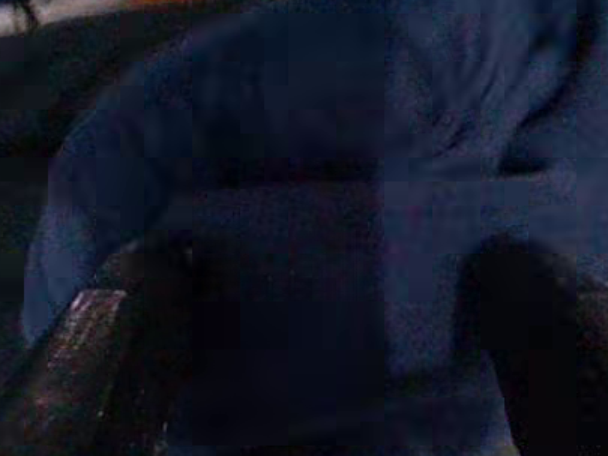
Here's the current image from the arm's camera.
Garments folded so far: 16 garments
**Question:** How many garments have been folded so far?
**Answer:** 16 garments

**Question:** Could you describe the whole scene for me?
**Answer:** Most of the view is filled with dark blue fabric, wrinkled toward the upper right. Two dark gripper fingers come in at the lower left and lower right, and the left one has a shinier patch. The lighting is very dim and the image is grainy, with a small lighter area at the top left corner.

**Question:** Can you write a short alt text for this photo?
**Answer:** Dark gripper fingers in front of rumpled blue cloth in low light.

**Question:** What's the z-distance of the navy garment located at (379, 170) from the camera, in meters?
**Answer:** Around 0.095 m

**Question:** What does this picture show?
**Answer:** It shows a dim, blurry close-up of dark blue fabric with two dark gripper fingers reaching in from the bottom.

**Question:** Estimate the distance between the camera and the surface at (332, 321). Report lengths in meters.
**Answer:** Around 0.096 m

